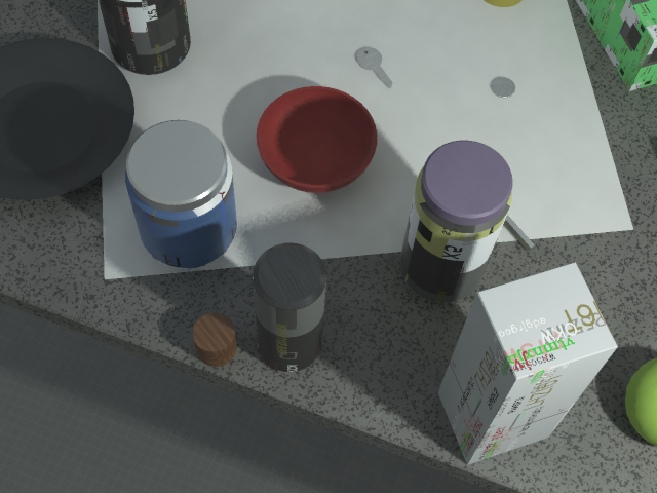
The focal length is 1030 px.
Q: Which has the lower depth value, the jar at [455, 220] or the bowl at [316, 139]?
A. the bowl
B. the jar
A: B
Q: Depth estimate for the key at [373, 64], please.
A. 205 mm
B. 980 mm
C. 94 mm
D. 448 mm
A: B
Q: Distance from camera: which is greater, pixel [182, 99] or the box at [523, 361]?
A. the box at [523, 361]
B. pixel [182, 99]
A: B
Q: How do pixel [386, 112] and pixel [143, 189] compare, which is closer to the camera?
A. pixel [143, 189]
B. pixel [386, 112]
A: A
